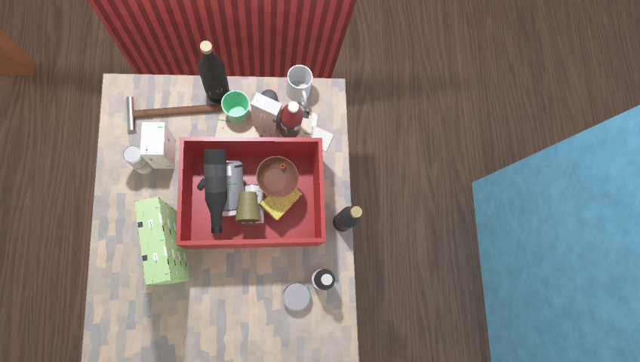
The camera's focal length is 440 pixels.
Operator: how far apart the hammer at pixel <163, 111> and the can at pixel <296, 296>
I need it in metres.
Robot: 0.71 m
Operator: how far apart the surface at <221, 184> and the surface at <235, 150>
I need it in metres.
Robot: 0.17 m
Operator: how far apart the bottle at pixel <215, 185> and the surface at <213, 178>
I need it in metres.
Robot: 0.02 m
